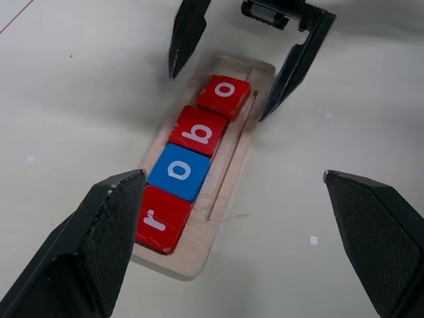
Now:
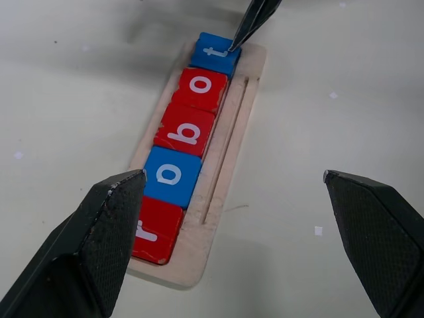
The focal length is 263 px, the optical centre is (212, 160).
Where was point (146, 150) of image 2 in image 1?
[161, 147]
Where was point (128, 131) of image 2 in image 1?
[142, 129]
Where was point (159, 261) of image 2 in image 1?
[164, 249]
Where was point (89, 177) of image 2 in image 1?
[102, 167]
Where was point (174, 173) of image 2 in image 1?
[184, 170]
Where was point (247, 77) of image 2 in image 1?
[256, 91]
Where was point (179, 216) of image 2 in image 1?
[187, 210]
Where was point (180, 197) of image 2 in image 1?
[188, 191]
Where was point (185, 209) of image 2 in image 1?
[192, 203]
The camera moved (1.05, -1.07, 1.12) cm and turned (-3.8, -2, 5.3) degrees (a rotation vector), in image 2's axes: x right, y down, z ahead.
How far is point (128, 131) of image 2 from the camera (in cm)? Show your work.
In image 1: (142, 129)
Lens distortion: small
Without the rotation = (142, 129) rotated by (3.8, 2, -5.3) degrees = (148, 118)
Parallax in x = 148 - 128 = 20 px
Pixels from centre = 148 - 212 = -64 px
Depth = (focal length * move right - pixels from centre * move ahead) / parallax = (263 * 1.05 - (-64) * 1.12) / 20 = (276.15 - (-71.68)) / 20 = 347.83 / 20 = 17.4 cm
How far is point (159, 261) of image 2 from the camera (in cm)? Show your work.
In image 1: (164, 249)
Lens distortion: small
Without the rotation = (164, 249) rotated by (3.8, 2, -5.3) degrees = (182, 233)
Parallax in y = 233 - 261 = -28 px
Pixels from centre = 233 - 160 = 73 px
Depth = (focal length * move down - pixels from centre * move ahead) / parallax = (263 * (-1.07) - 73 * 1.12) / (-28) = (-281.41 - 81.76) / (-28) = -363.17 / (-28) = 13.0 cm
